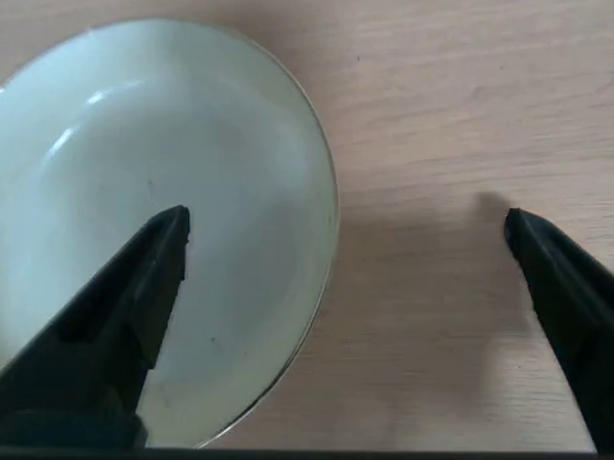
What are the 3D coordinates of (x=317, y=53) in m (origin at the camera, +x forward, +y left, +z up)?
(0.176, -0.005, 0.076)

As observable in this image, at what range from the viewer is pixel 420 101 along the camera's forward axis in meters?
0.161

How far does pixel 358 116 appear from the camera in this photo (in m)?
0.164

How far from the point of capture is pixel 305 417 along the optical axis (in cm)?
13.7

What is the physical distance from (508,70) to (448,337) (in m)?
0.104

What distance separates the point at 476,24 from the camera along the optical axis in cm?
16.5

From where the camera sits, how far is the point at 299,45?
0.588 ft

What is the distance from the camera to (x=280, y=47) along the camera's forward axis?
181 mm

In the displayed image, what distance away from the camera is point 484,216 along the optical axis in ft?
0.471

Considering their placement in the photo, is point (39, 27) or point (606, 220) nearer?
point (606, 220)

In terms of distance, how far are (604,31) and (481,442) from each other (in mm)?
156

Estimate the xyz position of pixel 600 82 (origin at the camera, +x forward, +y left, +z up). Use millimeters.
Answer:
(148, -108, 54)

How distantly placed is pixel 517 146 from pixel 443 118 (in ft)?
0.094

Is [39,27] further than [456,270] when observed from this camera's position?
Yes

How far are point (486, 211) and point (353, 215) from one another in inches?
1.84

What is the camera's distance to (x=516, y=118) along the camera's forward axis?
15.1 centimetres

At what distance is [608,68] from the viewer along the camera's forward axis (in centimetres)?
14.9

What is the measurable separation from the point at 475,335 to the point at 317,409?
0.187 feet

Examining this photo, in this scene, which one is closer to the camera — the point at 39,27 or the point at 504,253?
the point at 504,253

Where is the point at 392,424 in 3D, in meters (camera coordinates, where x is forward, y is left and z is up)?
(0.131, -0.027, -0.062)

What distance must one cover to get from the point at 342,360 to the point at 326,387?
10 millimetres
